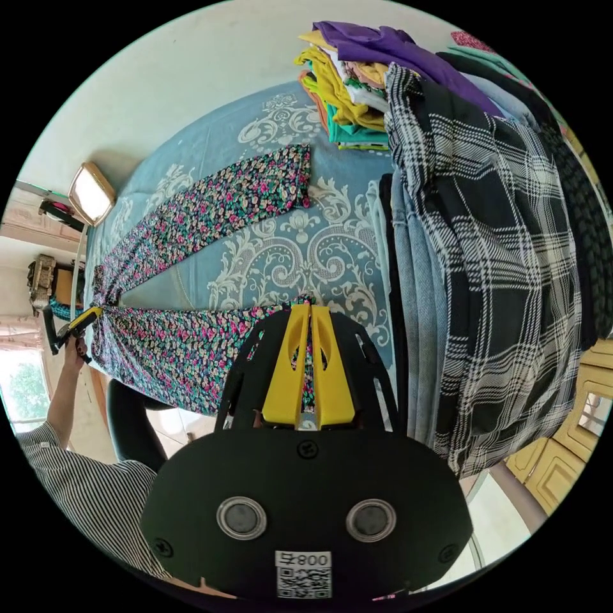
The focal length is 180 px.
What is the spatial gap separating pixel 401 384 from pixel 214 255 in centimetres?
36.9

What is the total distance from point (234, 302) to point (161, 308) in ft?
0.751

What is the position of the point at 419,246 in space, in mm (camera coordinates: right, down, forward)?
(80, -48, 109)

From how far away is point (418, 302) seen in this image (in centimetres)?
11.6

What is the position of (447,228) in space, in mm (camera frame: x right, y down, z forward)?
(77, -47, 75)

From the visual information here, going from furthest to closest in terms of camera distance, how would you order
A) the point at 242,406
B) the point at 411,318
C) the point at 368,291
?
the point at 368,291
the point at 411,318
the point at 242,406

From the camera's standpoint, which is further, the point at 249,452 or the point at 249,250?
the point at 249,250

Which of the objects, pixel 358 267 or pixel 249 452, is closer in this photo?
pixel 249 452

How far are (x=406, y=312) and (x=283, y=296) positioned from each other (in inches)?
7.37

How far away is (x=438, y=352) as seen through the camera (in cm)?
10.0

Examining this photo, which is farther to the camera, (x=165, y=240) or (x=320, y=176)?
(x=165, y=240)

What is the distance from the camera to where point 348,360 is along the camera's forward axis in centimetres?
8.0

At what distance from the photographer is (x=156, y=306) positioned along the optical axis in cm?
34.8

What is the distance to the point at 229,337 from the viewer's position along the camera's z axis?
0.288m

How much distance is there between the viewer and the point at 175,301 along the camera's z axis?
331 mm

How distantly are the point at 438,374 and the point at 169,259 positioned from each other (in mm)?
507

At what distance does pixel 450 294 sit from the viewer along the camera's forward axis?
7.8 centimetres

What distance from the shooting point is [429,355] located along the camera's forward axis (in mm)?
112

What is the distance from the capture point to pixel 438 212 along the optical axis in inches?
3.15

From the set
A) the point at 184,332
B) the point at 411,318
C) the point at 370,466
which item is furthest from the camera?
the point at 184,332

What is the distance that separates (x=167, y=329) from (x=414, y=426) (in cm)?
46.2

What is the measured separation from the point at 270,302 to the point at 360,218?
19.4cm

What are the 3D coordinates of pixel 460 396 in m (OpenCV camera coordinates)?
(0.096, 0.053, 0.081)
